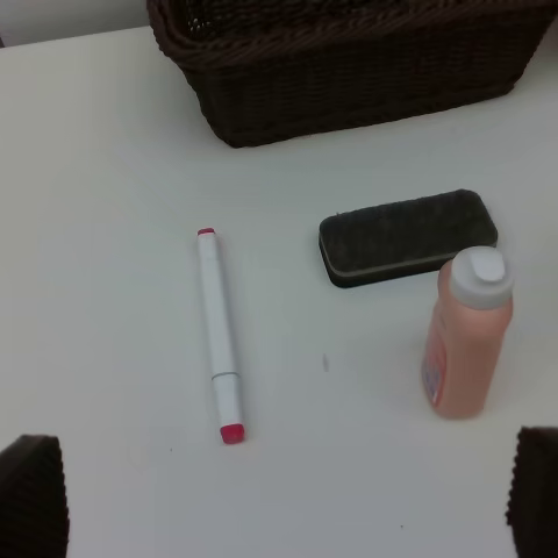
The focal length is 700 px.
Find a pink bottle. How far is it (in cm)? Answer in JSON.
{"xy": [473, 310], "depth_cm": 32.5}
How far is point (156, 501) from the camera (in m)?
0.374
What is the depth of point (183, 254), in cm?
47.8
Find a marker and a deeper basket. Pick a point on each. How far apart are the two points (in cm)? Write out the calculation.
Marker: at (226, 377), depth: about 40.0 cm
Deeper basket: at (274, 76), depth: about 47.9 cm
Difference across the image: about 19.6 cm
Depth difference = 47.9 - 40.0 = 7.9 cm
Total distance = sqrt(difference across the image^2 + depth difference^2) = sqrt(19.6^2 + 7.9^2) = 21.1 cm
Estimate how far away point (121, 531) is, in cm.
36.6
